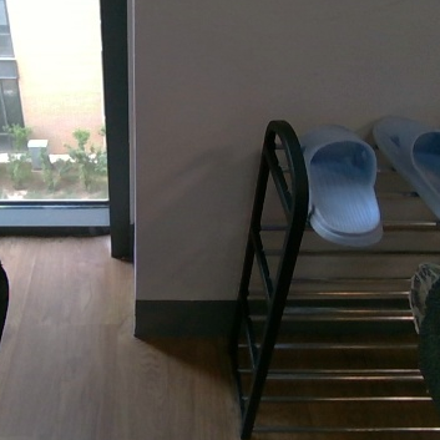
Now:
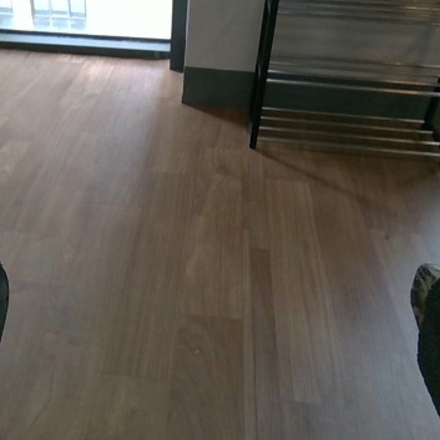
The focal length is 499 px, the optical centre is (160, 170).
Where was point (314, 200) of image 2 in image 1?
hidden
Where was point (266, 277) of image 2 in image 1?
hidden
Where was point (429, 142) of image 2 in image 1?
hidden
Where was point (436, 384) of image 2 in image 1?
on the gripper
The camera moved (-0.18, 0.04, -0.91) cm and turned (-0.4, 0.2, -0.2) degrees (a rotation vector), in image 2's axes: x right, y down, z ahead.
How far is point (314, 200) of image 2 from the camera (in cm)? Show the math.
Same point in image 1: hidden, so can't triangulate
Estimated depth ≈ 97.6 cm
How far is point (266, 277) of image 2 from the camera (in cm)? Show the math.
Same point in image 1: hidden, so can't triangulate
Estimated depth ≈ 79.8 cm
